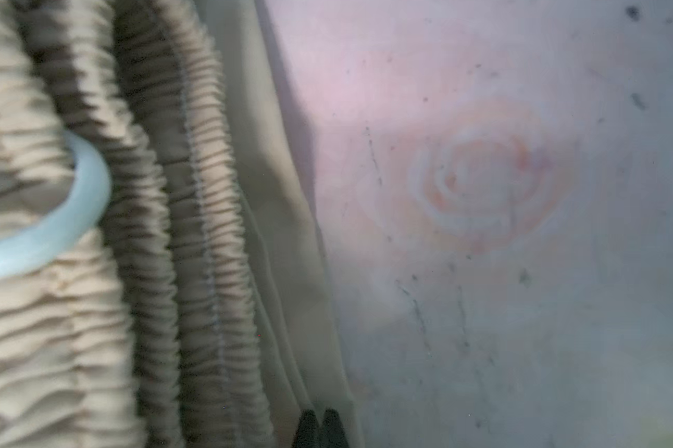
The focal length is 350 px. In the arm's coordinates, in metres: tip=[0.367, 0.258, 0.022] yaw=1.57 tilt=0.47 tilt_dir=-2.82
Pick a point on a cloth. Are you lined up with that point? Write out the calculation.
Cloth: pixel (97, 389)
Going straight down, the gripper lands at: (313, 417)
Error right in the image: about -0.033 m
Error up in the image: about 0.024 m
Image right, in the arm's axes = (cos(yaw), sin(yaw)) = (cos(1.57), sin(1.57)) = (0.001, 1.000)
Image up, in the arm's axes = (-sin(yaw), cos(yaw)) = (-1.000, 0.001)
Move = error right * image right + error up * image up = -0.033 * (0.001, 1.000) + 0.024 * (-1.000, 0.001) = (-0.024, -0.033) m
Target = tip + move = (0.367, 0.258) + (-0.024, -0.033) = (0.343, 0.225) m
Length of the move = sqrt((-0.024)^2 + (-0.033)^2) = 0.041 m
Lined up (within 0.02 m)? 0.041 >= 0.02, so no
